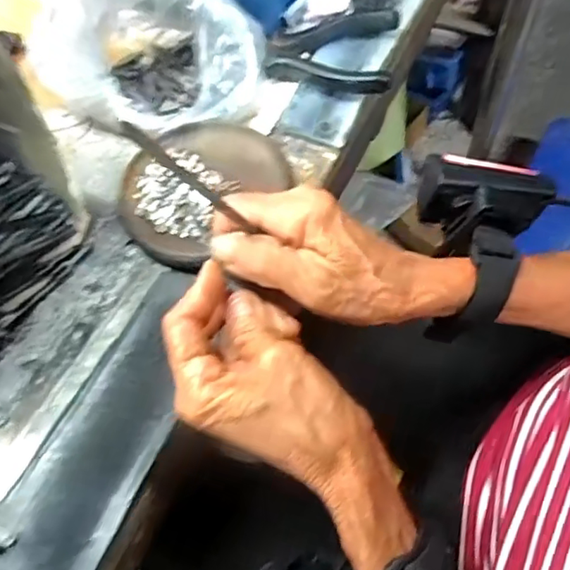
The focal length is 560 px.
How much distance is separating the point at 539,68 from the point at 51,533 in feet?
4.725

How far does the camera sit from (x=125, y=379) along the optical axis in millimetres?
319

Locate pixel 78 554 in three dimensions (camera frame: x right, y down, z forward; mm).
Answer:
(-104, 136, 265)

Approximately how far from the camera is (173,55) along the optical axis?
0.473m

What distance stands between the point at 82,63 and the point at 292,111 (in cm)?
14.6

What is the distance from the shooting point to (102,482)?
283 millimetres

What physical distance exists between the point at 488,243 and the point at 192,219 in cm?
18.9

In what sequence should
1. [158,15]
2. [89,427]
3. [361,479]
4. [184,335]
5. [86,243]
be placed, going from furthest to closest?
[158,15] → [86,243] → [89,427] → [184,335] → [361,479]

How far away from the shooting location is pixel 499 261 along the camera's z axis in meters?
0.298

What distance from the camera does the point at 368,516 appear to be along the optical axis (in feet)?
0.708

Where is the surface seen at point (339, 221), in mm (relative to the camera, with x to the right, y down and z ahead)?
(25, -27, 266)

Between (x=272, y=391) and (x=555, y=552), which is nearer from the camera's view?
(x=272, y=391)

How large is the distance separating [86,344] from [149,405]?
0.065m

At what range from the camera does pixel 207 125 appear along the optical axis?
420 millimetres

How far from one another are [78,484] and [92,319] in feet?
0.357

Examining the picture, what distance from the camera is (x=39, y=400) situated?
326 mm

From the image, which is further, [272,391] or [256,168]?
[256,168]

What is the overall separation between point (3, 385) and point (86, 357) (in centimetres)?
5.1

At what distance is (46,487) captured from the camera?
0.283 metres

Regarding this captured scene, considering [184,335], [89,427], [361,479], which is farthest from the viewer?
[89,427]

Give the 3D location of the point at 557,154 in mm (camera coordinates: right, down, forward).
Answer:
(512, -234, 1104)

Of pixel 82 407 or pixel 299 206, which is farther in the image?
pixel 82 407

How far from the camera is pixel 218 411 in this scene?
0.231 meters
